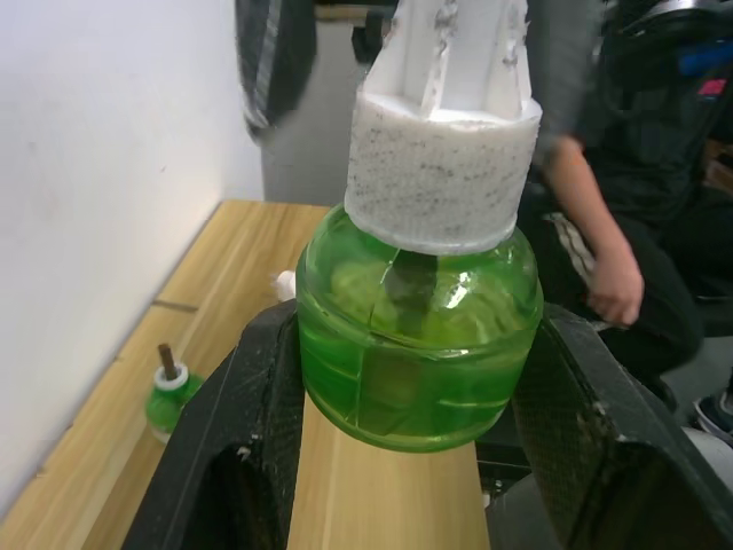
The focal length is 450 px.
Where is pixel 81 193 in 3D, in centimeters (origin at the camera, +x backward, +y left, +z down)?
(-32.2, 20.6, -5.8)

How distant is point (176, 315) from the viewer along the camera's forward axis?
0.419 meters

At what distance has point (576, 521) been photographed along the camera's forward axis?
65 millimetres

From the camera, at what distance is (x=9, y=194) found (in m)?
0.262

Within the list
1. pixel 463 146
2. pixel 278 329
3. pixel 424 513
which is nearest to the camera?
pixel 463 146

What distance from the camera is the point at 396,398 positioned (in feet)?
0.230

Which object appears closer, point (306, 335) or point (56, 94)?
point (306, 335)

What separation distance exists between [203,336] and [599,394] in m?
0.383

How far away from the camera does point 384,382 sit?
2.72 inches

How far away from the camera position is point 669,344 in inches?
32.68

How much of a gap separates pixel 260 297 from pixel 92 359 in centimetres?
15.4

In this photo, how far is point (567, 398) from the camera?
6.7cm

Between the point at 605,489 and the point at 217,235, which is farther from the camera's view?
the point at 217,235

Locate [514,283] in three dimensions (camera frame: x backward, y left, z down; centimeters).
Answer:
(-6.8, -2.2, 0.1)

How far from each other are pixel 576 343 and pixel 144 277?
1.395 feet

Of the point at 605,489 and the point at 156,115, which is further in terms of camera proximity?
the point at 156,115

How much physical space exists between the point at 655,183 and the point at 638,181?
33 mm

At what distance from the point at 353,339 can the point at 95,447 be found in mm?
319

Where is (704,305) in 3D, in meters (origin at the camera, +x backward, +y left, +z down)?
(-0.884, -0.669, 0.062)

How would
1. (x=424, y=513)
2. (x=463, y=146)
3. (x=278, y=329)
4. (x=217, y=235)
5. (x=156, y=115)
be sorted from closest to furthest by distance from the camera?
(x=463, y=146), (x=278, y=329), (x=424, y=513), (x=156, y=115), (x=217, y=235)

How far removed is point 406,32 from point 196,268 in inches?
18.23

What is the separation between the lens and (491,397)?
0.073m

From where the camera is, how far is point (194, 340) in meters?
0.393
